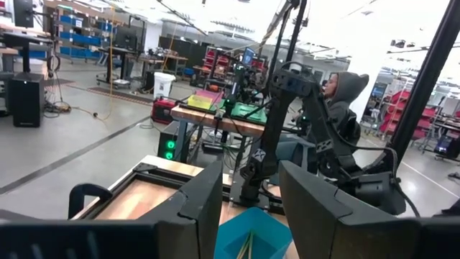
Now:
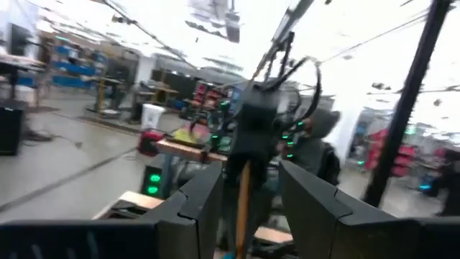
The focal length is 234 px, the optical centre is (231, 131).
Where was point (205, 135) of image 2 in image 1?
[219, 101]
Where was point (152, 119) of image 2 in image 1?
[163, 87]
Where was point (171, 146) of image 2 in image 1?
[185, 112]
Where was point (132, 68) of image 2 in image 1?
[139, 36]
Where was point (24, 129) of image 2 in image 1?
[43, 102]
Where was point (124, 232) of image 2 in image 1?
on the gripper
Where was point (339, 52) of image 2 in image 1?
[358, 7]
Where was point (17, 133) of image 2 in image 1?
[38, 105]
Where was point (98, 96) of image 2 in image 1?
[108, 65]
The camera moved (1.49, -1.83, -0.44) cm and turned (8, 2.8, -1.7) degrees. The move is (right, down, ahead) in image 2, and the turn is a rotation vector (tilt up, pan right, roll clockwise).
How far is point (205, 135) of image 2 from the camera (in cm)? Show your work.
Same point in image 1: (219, 101)
Lens distortion: small
Without the rotation = (219, 101) rotated by (-8, -2.8, 1.7) degrees = (208, 133)
Shift in x = 208 - 205 = 3 px, too small to triangulate
Depth ≈ 220.9 cm
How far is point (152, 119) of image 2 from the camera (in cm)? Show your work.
Same point in image 1: (163, 87)
Lens distortion: small
Without the rotation = (163, 87) rotated by (-8, -2.8, 1.7) degrees = (153, 118)
Shift in x = 153 - 152 = 1 px, too small to triangulate
Depth ≈ 520.1 cm
